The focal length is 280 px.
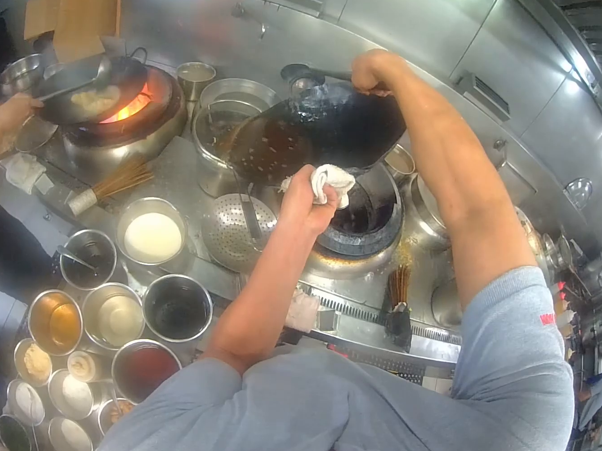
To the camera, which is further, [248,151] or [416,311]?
[416,311]

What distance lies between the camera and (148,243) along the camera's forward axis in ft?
2.110

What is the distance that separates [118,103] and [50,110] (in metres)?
0.282

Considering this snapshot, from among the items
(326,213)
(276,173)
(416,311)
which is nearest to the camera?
(326,213)

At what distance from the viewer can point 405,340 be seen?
0.751m

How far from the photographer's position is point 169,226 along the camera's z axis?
27.88 inches

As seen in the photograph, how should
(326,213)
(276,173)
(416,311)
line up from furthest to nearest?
(416,311), (276,173), (326,213)

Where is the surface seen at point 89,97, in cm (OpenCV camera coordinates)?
(-71.8, -43.2, 66.5)

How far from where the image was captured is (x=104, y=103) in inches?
27.69

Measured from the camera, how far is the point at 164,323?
603 millimetres

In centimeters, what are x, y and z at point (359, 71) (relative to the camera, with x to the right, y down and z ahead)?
(9.2, -22.4, 35.7)

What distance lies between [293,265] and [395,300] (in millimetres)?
611

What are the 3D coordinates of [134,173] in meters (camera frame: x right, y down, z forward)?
(-0.525, -0.160, 0.750)

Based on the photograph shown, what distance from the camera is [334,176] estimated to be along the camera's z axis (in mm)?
385

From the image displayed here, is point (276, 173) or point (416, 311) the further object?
point (416, 311)

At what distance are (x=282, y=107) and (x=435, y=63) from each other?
0.699 meters

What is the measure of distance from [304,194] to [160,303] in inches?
18.04

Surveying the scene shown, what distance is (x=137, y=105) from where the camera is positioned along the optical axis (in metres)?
0.916

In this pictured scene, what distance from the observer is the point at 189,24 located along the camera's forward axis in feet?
2.910

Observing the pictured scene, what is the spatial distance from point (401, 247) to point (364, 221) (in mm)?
177

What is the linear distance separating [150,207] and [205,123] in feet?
0.918

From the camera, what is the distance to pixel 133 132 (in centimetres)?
74.9
